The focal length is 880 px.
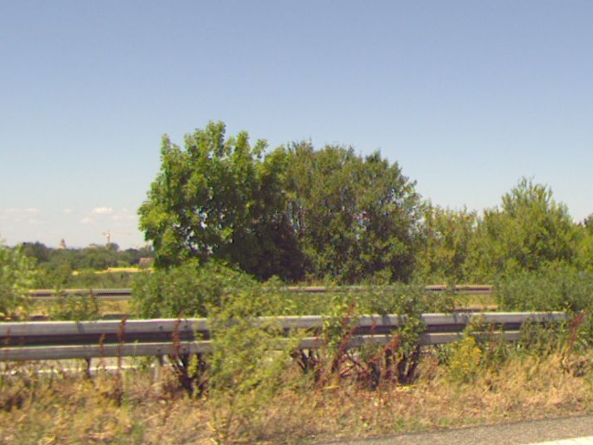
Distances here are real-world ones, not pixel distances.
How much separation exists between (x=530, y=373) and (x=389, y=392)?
1.34 metres

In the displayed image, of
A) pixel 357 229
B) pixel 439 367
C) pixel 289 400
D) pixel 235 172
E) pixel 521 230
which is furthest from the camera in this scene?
pixel 521 230

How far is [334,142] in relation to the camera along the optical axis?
37500mm

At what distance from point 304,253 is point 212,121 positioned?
6087 mm

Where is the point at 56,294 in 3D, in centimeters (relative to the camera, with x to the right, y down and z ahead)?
(-195, 57, 749)

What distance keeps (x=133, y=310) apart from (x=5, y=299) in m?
1.24

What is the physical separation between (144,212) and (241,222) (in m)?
3.69

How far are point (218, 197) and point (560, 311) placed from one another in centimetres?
2369

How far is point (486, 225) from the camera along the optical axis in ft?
130

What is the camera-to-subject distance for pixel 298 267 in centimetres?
3427

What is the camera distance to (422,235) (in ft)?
126

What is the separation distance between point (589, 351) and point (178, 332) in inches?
172

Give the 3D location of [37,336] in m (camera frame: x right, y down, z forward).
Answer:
(-2.06, 0.88, 7.32)

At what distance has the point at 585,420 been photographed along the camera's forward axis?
6.93m

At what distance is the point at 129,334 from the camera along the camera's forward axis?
7638mm

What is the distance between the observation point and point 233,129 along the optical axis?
34.0m

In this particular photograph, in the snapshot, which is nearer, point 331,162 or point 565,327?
point 565,327

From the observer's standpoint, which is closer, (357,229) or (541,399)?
(541,399)

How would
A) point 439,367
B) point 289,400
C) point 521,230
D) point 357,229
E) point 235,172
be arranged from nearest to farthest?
1. point 289,400
2. point 439,367
3. point 235,172
4. point 357,229
5. point 521,230

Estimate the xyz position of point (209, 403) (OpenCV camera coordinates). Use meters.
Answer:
(-0.62, 1.27, 6.49)

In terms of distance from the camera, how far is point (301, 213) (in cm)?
3474

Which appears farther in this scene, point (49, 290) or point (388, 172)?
point (388, 172)

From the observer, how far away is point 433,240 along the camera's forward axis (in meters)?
37.5
